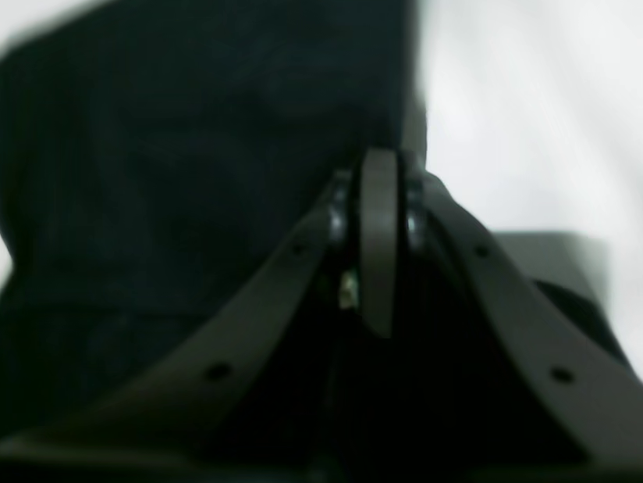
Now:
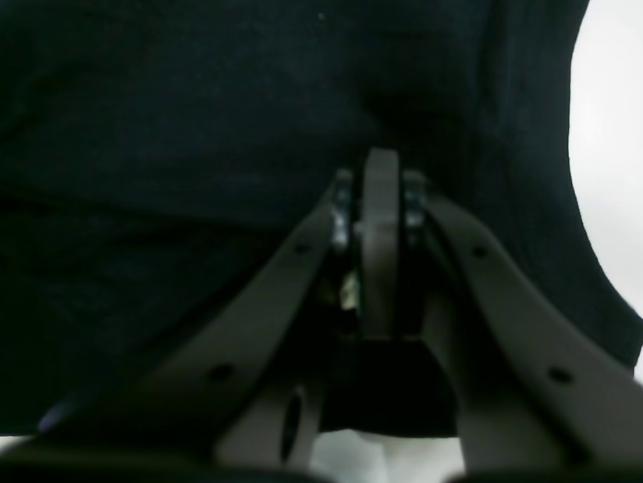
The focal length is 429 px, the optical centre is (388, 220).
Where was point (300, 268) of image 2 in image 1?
on the gripper
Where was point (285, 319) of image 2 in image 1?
on the gripper
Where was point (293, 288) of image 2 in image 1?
on the gripper
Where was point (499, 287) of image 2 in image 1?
on the gripper
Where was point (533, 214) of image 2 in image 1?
out of view
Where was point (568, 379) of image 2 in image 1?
on the gripper
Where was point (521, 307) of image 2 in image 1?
on the gripper
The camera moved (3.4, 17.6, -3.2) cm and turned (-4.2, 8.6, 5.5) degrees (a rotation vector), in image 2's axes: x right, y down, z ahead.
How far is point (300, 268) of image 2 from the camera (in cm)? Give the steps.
Match in image 1: it moves with the camera, so can't triangulate
Depth ~ 8.1 cm
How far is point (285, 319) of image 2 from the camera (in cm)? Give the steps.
Match in image 1: it moves with the camera, so can't triangulate
Depth ~ 6.8 cm
